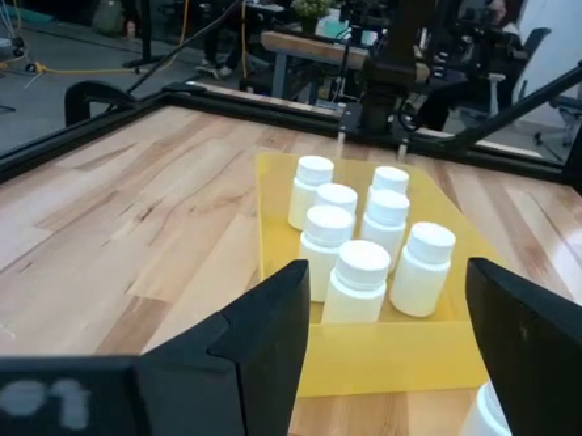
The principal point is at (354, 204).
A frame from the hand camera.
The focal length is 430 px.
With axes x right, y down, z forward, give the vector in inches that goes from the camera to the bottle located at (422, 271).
(2.1, 2.0, 13.0)
